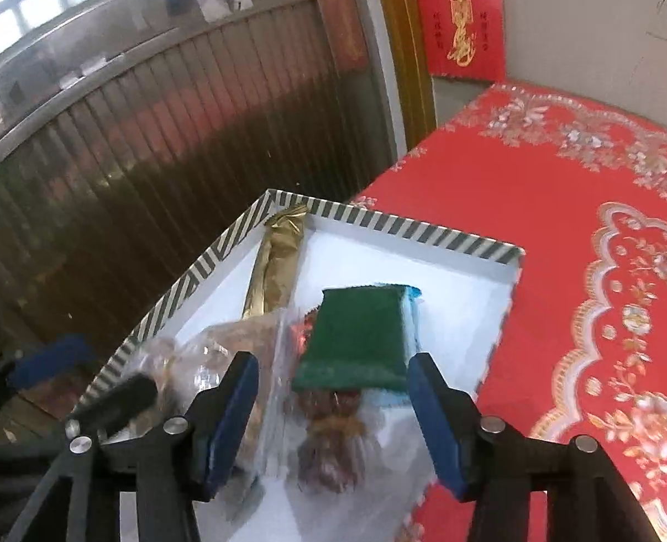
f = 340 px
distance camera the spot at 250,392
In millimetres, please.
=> 107 mm
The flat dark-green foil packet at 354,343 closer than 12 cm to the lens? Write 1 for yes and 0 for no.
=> 0
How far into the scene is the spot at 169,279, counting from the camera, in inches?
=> 17.2 in
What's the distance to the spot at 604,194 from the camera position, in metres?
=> 0.257 m
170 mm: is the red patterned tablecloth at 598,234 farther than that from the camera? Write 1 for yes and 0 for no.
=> 1
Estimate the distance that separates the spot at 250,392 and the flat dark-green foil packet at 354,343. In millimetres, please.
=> 70 mm
